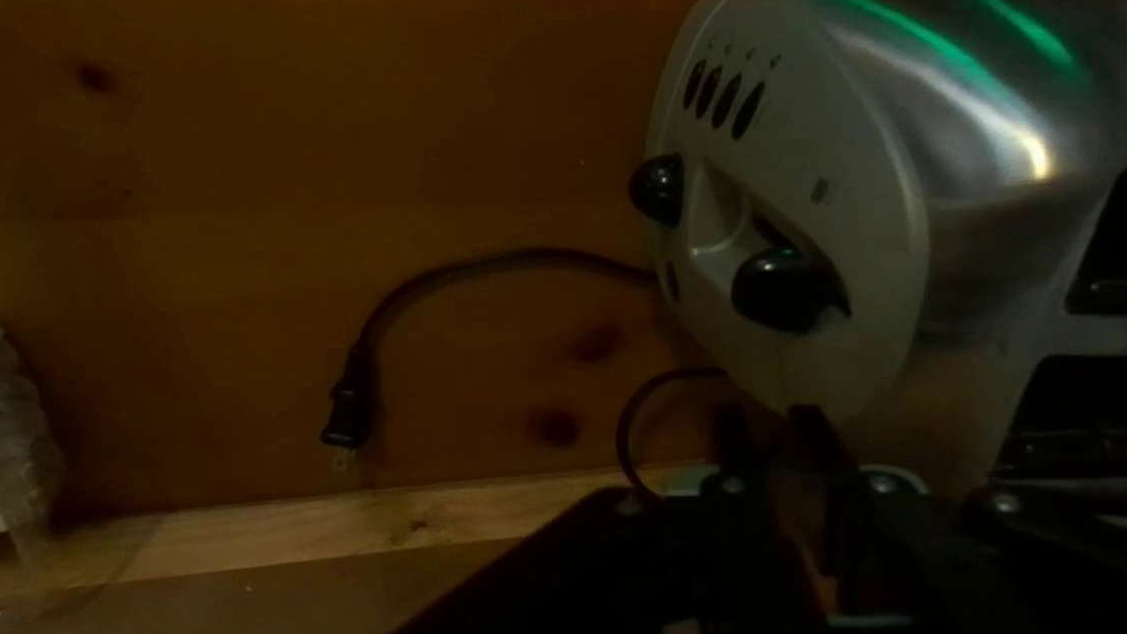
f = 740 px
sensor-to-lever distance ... 179 mm
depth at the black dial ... 248 mm
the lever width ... 23 mm
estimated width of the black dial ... 19 mm
